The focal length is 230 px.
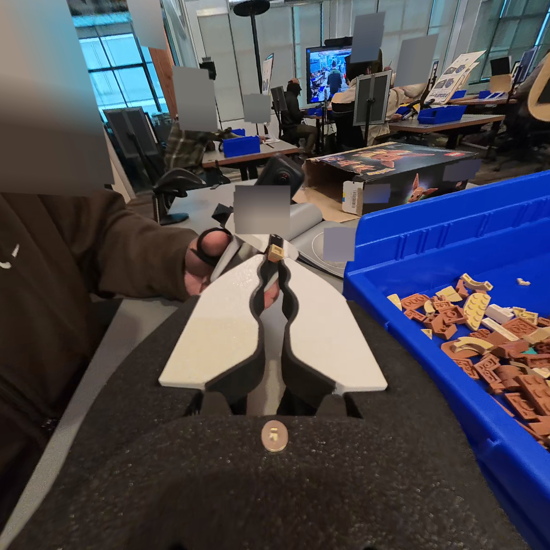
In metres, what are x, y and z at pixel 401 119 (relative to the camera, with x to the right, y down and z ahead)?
(1.294, -1.593, 2.361)

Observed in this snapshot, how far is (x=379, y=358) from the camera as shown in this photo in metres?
0.072

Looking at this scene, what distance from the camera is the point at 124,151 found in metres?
1.701

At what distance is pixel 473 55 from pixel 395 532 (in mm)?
3395

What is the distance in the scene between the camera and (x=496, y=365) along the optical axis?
6.72 inches

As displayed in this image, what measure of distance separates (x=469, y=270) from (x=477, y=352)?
0.109 m

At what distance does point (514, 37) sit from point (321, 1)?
3.844m

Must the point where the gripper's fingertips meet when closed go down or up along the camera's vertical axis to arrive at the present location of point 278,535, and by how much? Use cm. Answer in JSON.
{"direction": "down", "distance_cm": 5.1}

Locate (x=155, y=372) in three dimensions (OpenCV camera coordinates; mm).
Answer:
(-34, 28, 66)

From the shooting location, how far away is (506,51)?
4.659 meters

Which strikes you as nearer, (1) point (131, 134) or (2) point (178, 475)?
(2) point (178, 475)

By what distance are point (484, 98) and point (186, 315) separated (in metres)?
5.478

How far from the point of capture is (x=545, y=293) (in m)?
0.230

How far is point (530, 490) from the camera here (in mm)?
97

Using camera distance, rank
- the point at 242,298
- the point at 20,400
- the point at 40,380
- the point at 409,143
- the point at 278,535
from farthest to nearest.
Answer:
1. the point at 409,143
2. the point at 40,380
3. the point at 20,400
4. the point at 242,298
5. the point at 278,535

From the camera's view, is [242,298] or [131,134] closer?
[242,298]

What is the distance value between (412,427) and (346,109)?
2.656 metres

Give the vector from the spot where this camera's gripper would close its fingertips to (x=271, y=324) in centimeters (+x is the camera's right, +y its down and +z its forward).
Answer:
(-0.4, 6.9, 13.2)

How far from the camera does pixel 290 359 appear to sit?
71 millimetres

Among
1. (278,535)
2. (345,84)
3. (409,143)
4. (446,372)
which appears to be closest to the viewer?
(278,535)

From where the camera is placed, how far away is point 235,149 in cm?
177.7

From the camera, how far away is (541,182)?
221 millimetres

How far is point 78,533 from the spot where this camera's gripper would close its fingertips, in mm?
122

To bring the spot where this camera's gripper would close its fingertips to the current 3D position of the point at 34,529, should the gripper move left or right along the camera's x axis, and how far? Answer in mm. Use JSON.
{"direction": "left", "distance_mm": 41}

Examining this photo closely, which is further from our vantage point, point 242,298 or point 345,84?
point 345,84

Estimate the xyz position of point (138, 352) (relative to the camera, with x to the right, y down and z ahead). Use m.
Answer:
(-0.042, 0.024, 0.071)

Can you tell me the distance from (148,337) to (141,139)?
2.120m
